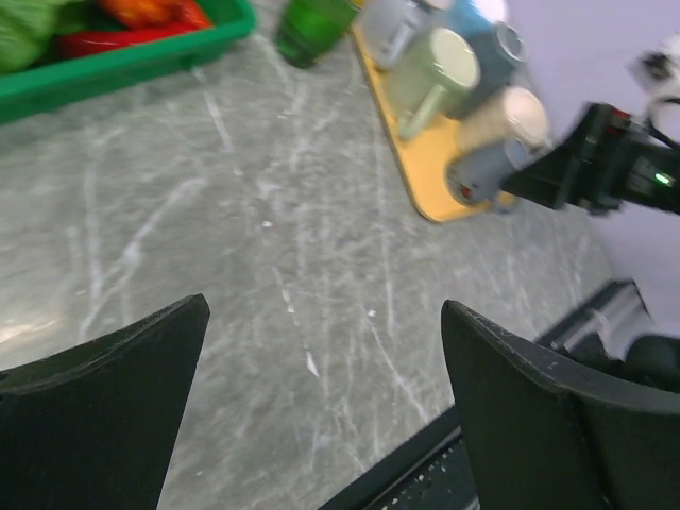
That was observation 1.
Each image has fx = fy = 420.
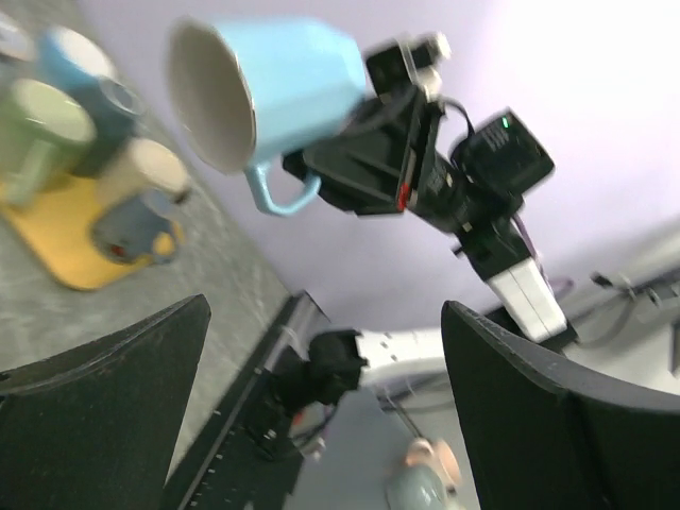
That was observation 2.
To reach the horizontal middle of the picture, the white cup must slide right.
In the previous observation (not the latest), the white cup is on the right.
